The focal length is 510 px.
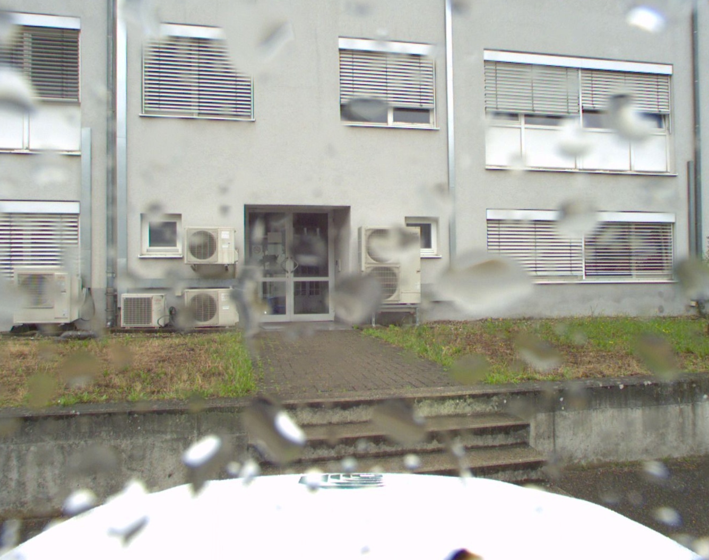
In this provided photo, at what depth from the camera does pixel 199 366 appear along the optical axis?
4.82 meters

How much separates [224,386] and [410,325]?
16.5 feet

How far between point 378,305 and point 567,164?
5100 millimetres

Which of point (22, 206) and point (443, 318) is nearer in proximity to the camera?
point (22, 206)

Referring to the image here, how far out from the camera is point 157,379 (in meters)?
4.35

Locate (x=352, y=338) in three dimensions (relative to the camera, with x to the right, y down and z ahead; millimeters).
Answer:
(-43, 827, 7382)

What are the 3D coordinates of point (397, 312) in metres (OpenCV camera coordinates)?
(0.77, 0.60, 9.57)

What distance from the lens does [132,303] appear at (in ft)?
26.8

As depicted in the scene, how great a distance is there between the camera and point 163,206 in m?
8.66

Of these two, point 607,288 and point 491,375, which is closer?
point 491,375

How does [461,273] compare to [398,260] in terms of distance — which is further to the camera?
[461,273]

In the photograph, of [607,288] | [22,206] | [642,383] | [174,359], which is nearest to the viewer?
[642,383]

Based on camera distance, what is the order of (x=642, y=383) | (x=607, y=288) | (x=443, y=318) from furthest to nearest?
(x=607, y=288)
(x=443, y=318)
(x=642, y=383)

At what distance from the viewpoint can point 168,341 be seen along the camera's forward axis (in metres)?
7.13

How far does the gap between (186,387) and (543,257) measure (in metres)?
8.24

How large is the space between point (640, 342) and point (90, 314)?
809 centimetres

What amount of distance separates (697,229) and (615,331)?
5.13 m

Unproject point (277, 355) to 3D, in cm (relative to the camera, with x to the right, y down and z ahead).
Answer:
(-86, 82, 565)

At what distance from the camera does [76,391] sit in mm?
3802

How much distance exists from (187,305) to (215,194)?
77.5 inches

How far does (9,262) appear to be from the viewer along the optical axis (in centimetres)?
816

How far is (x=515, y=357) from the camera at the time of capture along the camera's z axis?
533 cm

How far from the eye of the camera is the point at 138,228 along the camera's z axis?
8.59 metres
